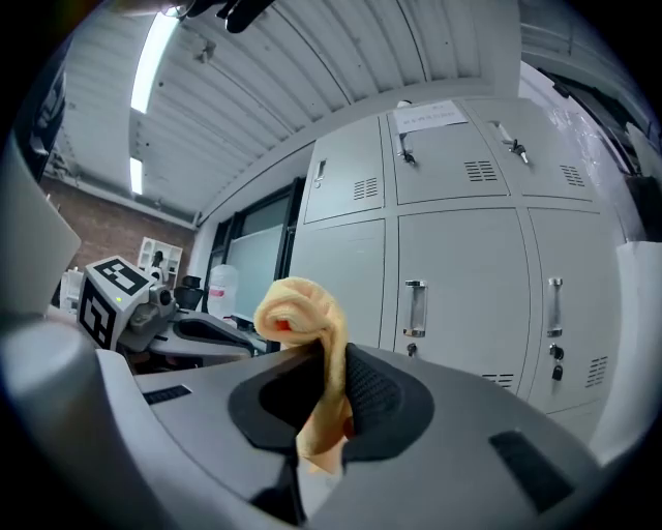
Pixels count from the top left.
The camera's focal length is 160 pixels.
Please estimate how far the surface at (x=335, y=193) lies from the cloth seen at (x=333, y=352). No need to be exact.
0.45 m

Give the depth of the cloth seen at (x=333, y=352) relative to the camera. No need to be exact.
0.10 m

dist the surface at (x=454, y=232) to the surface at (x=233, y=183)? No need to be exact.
3.09 m

